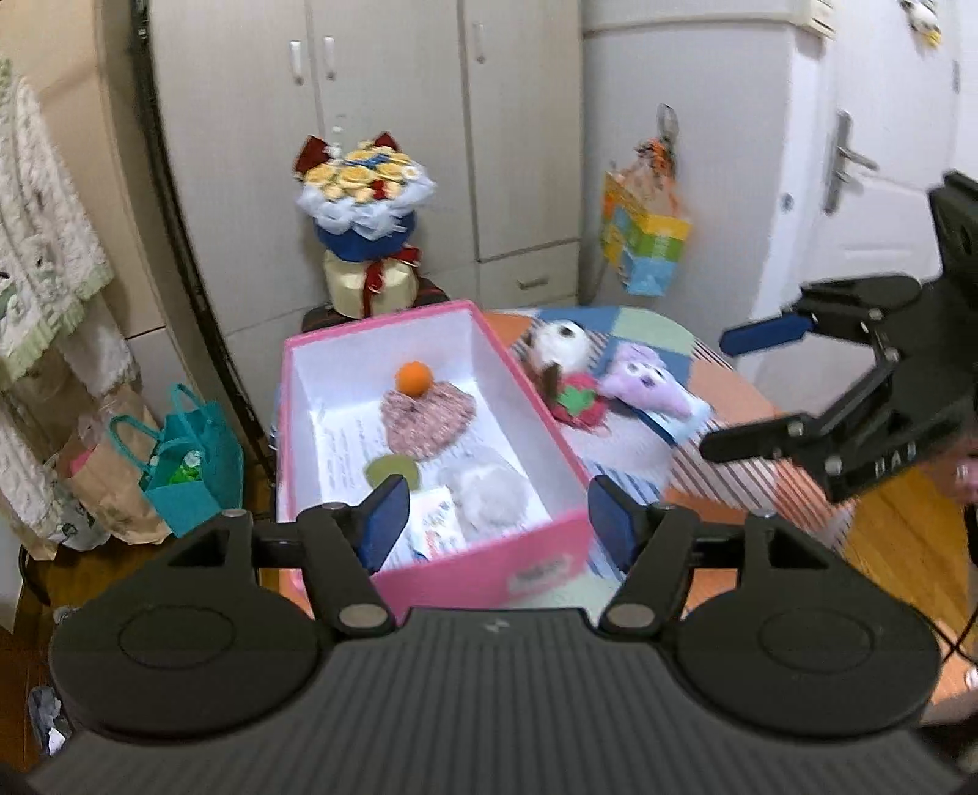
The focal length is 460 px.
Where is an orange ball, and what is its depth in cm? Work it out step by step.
Position in the image: (413, 375)
Edge pixels: (397, 370), (431, 388)
Apparent size = sqrt((431 - 397)^2 + (388 - 370)^2) = 38 px
Real size ≈ 4.1 cm
Distance from the camera = focal length * real size / apparent size = 460 * 4.1 / 38 = 49.6 cm
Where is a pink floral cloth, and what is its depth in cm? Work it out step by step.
Position in the image: (428, 416)
Edge pixels: (384, 431), (475, 414)
Apparent size = sqrt((475 - 384)^2 + (431 - 414)^2) = 93 px
Real size ≈ 9.5 cm
Distance from the camera = focal length * real size / apparent size = 460 * 9.5 / 93 = 47.0 cm
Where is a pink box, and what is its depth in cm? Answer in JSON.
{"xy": [489, 569], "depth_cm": 26.7}
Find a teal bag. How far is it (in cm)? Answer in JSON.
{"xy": [190, 465], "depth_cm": 88.2}
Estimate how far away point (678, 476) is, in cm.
42.7
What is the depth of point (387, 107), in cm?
87.9
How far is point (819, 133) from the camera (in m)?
0.594
